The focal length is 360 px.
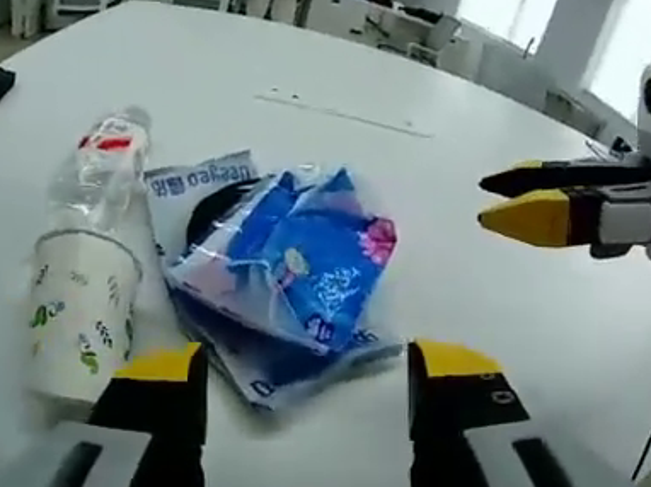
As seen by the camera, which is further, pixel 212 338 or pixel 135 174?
pixel 135 174

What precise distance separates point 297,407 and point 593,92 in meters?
3.037

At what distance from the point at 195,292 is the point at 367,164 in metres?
0.295

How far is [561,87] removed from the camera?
231.1cm

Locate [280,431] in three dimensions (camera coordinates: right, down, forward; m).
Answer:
(-0.024, 0.108, 0.183)

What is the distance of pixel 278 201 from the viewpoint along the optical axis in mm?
251

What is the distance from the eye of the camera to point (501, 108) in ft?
3.119

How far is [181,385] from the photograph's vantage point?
8.8 centimetres

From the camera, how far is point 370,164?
427mm

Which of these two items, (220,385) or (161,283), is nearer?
(220,385)

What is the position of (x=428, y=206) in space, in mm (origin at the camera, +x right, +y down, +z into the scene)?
(117, -40, 397)

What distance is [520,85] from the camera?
58.31 inches

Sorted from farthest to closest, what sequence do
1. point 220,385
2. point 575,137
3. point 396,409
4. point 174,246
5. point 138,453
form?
point 575,137
point 174,246
point 396,409
point 220,385
point 138,453

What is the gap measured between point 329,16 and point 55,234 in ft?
10.631

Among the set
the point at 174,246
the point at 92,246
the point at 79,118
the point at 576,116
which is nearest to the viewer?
the point at 92,246

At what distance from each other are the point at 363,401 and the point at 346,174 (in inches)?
6.16

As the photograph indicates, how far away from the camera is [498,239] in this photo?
393 mm

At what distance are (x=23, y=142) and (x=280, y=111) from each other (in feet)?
1.086

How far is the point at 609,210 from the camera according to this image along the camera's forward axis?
5.35 inches

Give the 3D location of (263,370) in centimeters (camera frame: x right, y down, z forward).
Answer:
(-3.3, 7.1, 18.9)

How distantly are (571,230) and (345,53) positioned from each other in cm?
82.5

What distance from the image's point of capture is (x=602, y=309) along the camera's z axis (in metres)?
0.356

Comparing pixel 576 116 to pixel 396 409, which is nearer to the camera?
pixel 396 409
